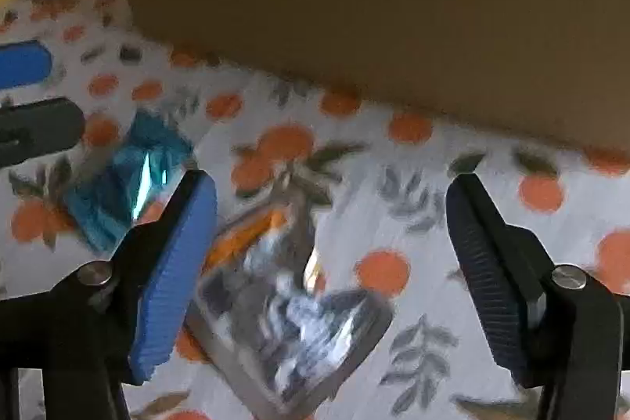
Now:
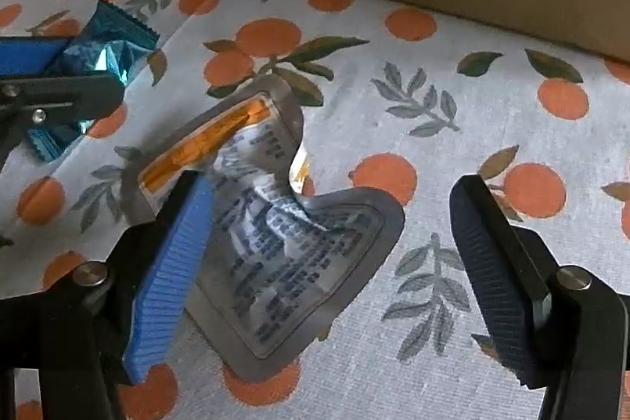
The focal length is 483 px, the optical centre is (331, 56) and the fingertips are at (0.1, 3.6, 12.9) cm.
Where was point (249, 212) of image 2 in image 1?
[273, 305]
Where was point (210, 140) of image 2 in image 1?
[240, 242]
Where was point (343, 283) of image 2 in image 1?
[347, 358]
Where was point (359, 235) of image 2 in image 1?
[360, 322]
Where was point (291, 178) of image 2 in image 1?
[306, 277]
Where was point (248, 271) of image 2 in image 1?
[273, 349]
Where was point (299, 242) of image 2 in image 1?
[312, 328]
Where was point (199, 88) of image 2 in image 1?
[227, 191]
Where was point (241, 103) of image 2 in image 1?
[264, 210]
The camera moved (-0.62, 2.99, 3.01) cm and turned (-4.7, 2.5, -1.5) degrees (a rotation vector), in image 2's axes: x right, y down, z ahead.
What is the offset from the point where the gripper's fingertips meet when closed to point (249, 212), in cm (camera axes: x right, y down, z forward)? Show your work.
Same point in image 1: (273, 305)
Lens distortion: too large to triangulate
Depth by eye ~ 12.4 cm
Right of the camera ~ -2.2 cm
Down from the camera ~ 4.2 cm
From the fingertips = (right, down, depth) - fingertips = (-2.2, 4.2, 12.4) - (0.1, 3.6, 12.9) = (-2.3, 0.6, -0.5) cm
Between the fingers? maybe
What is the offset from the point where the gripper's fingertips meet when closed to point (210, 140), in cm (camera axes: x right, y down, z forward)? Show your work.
Same point in image 1: (240, 242)
Lens distortion: too large to triangulate
Depth by eye ~ 14.8 cm
Right of the camera ~ -3.8 cm
Down from the camera ~ 2.7 cm
From the fingertips = (right, down, depth) - fingertips = (-3.8, 2.7, 14.8) - (0.1, 3.6, 12.9) = (-3.9, -0.9, 1.9) cm
Between the fingers? no
